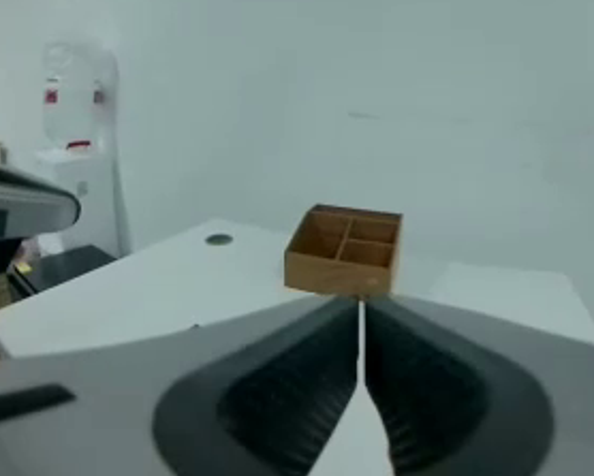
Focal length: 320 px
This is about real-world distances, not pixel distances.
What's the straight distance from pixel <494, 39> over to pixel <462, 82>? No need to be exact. 6 inches
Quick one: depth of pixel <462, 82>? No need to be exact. 27 inches
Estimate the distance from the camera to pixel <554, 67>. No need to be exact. 22 inches
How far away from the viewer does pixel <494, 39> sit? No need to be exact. 24 inches
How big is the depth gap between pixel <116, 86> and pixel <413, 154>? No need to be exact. 19 inches
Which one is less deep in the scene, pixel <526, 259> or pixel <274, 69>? pixel <526, 259>
